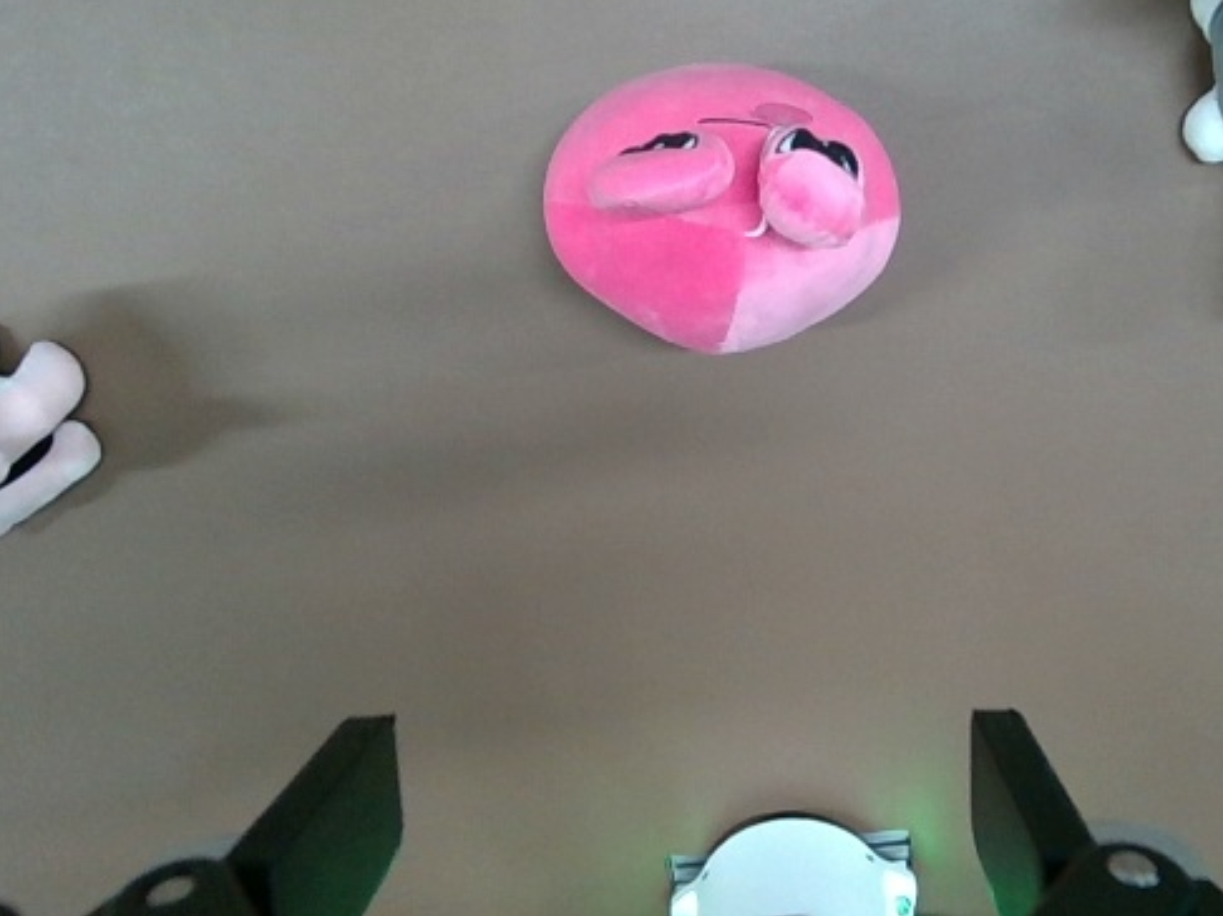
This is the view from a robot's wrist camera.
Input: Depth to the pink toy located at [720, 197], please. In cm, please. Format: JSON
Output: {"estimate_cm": 43.9}
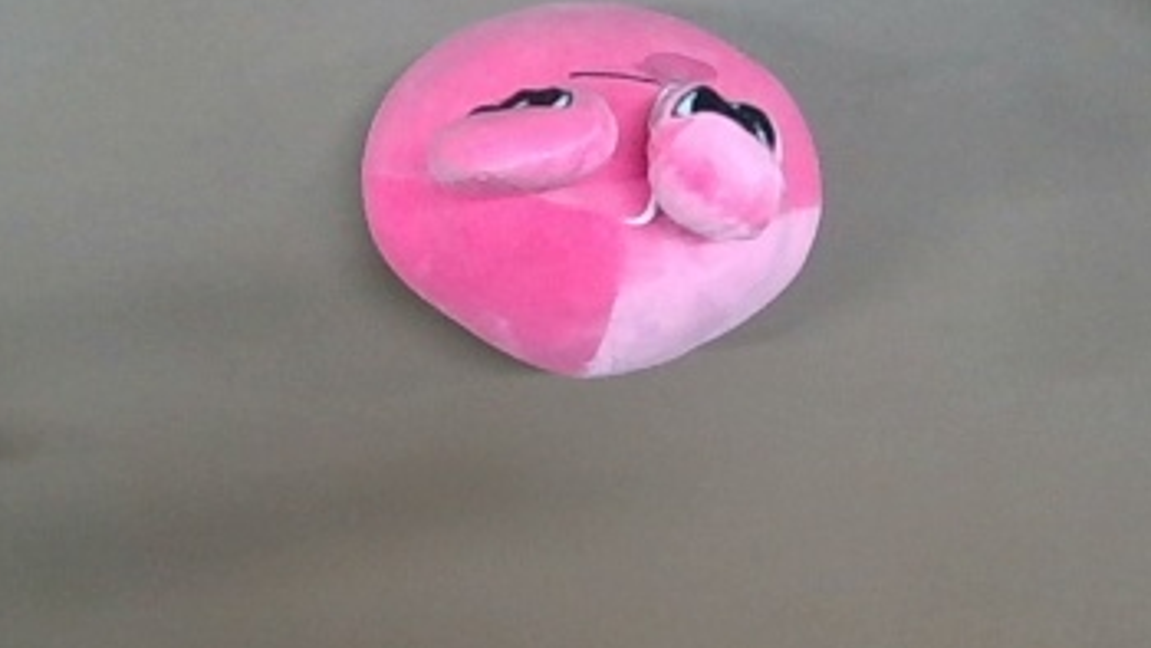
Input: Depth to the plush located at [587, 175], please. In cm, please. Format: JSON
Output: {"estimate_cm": 41.9}
